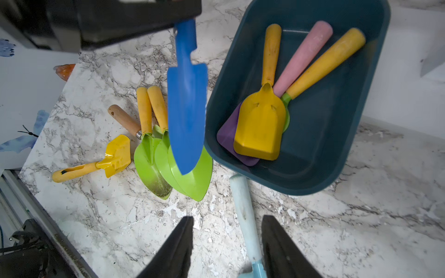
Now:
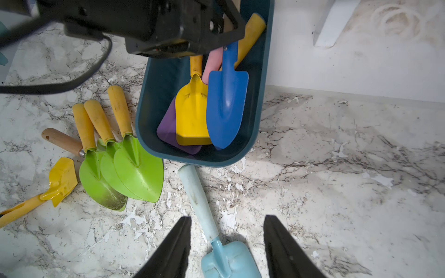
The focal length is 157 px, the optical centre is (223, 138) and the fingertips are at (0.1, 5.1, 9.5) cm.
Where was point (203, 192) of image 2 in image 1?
[251, 207]
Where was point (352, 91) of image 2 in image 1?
out of view
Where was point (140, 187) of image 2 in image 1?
[188, 183]
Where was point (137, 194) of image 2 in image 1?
[183, 188]
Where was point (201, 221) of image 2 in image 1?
[246, 237]
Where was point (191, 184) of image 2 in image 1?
[242, 197]
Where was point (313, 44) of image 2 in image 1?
[420, 75]
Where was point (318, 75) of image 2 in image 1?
[421, 113]
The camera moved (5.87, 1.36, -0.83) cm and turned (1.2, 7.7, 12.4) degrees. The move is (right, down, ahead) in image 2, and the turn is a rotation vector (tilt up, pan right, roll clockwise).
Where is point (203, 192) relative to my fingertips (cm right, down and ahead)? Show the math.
Same point in image 1: (251, 207)
Lens distortion: small
Corrected for the turn = (251, 207) rotated by (-1.2, -7.7, -12.4) degrees = (244, 204)
Disparity in x = 244 - 203 = 41 px
Pixels from centre = 244 - 223 = 21 px
Depth = (focal length * move right - pixels from centre * move ahead) / disparity = (157 * 5.87 - 21 * (-0.83)) / 41 = (921.59 - (-17.43)) / 41 = 939.02 / 41 = 22.9 cm
Right of the camera: about -2.9 cm
Down from the camera: about 7.4 cm
From the fingertips = (right, down, depth) - fingertips = (-2.9, 7.4, 22.9) - (0.1, 5.1, 9.5) = (-3.0, 2.3, 13.4) cm
Would closing now pinch that exact spot? no
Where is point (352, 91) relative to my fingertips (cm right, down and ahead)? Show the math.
Same point in image 1: out of view, so can't triangulate
Estimated depth: about 20.5 cm
Right of the camera: about 17.0 cm
Down from the camera: about -5.7 cm
From the fingertips = (right, down, depth) - fingertips = (17.0, -5.7, 20.5) - (0.1, 5.1, 9.5) = (16.9, -10.8, 11.0) cm
Would closing now pinch that exact spot? no
